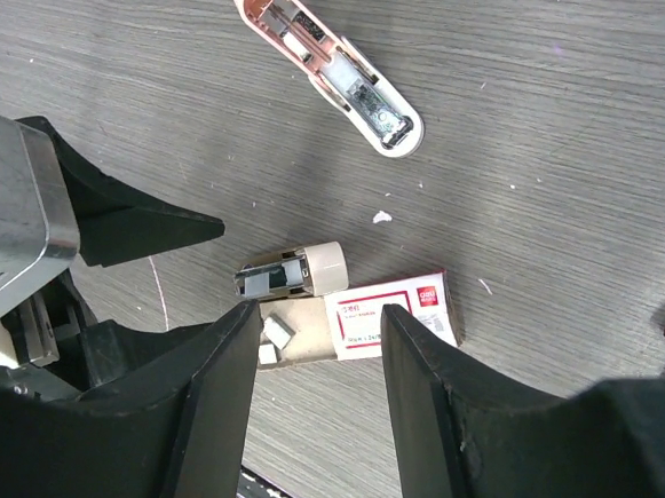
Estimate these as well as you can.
Prompt: What is the depth value of the spot at (181, 420) (inches)? Tell me briefly.
Response: 2.7 inches, roughly.

Prompt: Who's closer to the camera, the spot at (380, 497) or the spot at (457, 376)? Tell me briefly.
Response: It looks like the spot at (457, 376) is nearer.

Prompt: Which is further into the scene, the spot at (164, 300) or the spot at (315, 224)? Tell me briefly.
Response: The spot at (164, 300), it's more distant.

Prompt: the depth at the spot at (266, 66) (inches)? Tell me briefly.
Response: About 10.6 inches from the camera.

Prompt: Give me the depth of the spot at (196, 120). Give it in inches. Tell me briefly.
Response: It's about 11.5 inches away.

Prompt: I'd like to know the distance between the spot at (164, 300) and the spot at (457, 376). Give it in inches. Tell me briefly.
Response: 10.8 inches or so.

Prompt: how far the spot at (181, 420) from the spot at (266, 66)
Give it in inches. Tell me briefly.
Response: I get 9.5 inches.

